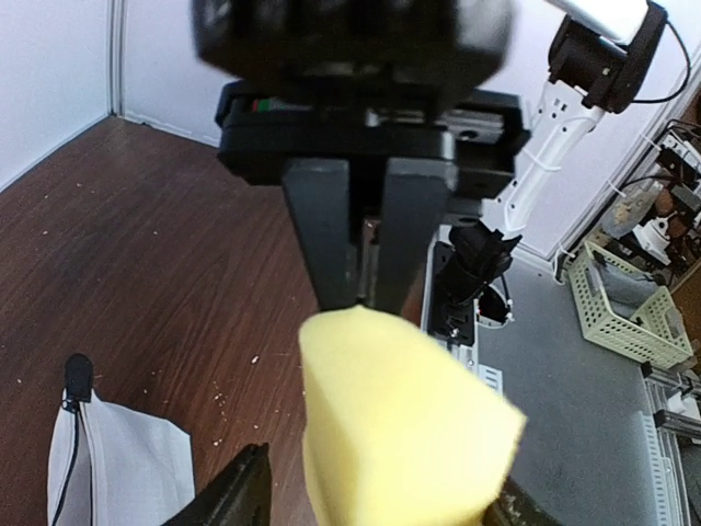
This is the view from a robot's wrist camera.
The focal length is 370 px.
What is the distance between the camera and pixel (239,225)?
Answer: 20.2 inches.
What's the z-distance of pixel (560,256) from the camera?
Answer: 27.2 inches.
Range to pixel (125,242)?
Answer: 16.8 inches.
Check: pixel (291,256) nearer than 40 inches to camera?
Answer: Yes.
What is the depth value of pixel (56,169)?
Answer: 18.4 inches.
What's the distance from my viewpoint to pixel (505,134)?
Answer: 4.1 inches.
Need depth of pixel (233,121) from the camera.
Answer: 3.9 inches.
